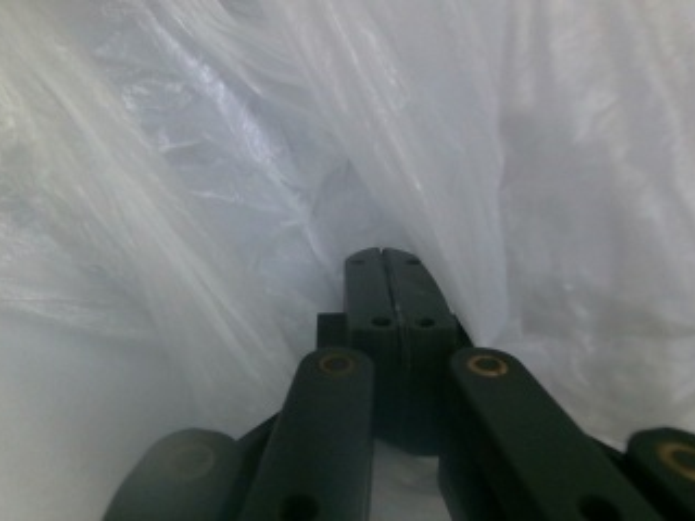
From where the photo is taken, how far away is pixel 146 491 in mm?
51

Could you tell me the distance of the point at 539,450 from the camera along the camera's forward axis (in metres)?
0.06

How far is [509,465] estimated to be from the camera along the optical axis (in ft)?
0.18

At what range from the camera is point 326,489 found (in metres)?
0.05

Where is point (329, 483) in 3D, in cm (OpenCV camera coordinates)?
(-0.2, 2.4, 5.0)

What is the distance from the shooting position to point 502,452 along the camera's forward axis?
5.6cm

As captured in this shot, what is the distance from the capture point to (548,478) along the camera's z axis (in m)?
0.05

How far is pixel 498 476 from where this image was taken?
0.06m

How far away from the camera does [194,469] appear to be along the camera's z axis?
54mm

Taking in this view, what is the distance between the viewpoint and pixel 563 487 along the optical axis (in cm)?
5.0
